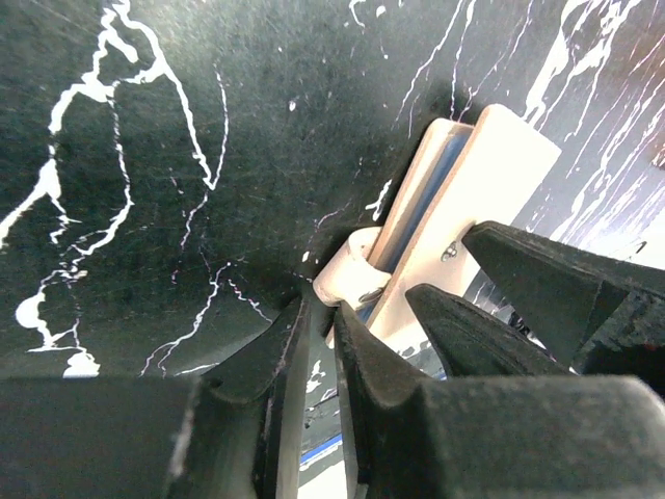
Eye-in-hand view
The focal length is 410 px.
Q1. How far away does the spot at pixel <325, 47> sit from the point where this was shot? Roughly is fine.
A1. 9 centimetres

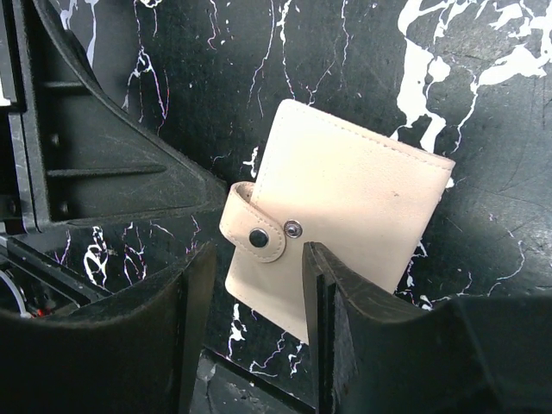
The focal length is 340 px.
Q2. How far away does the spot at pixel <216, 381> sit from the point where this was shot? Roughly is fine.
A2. 23 centimetres

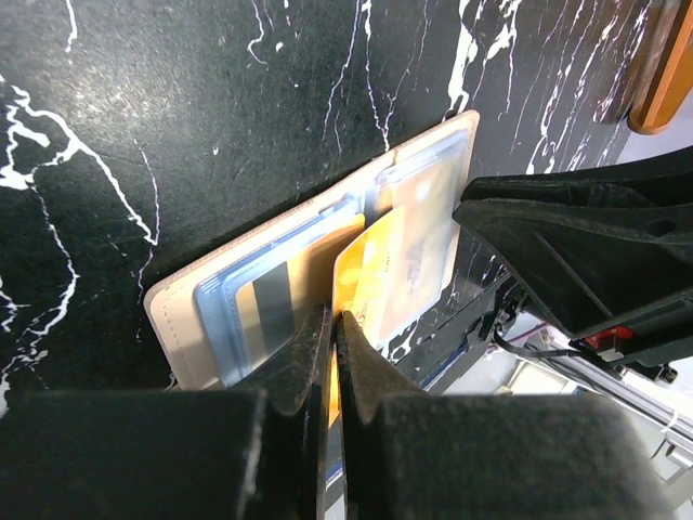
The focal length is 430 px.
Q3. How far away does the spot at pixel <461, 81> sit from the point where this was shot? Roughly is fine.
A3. 17 centimetres

